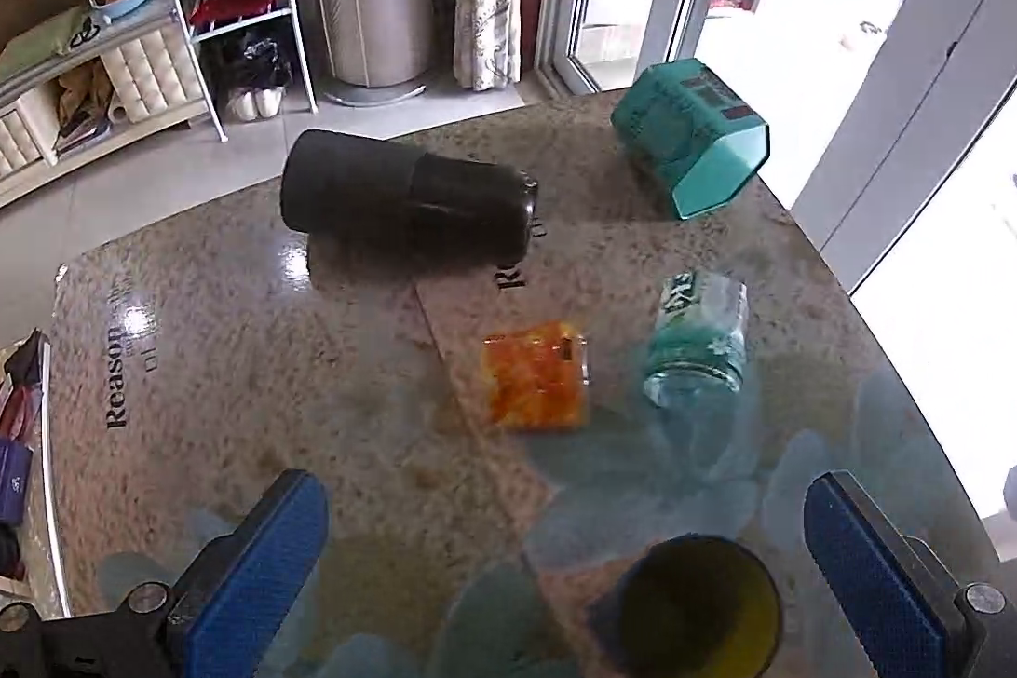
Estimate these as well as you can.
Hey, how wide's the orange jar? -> 58 mm
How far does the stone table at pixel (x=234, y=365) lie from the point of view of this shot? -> 351 mm
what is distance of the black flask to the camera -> 360 mm
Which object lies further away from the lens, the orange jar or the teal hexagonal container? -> the teal hexagonal container
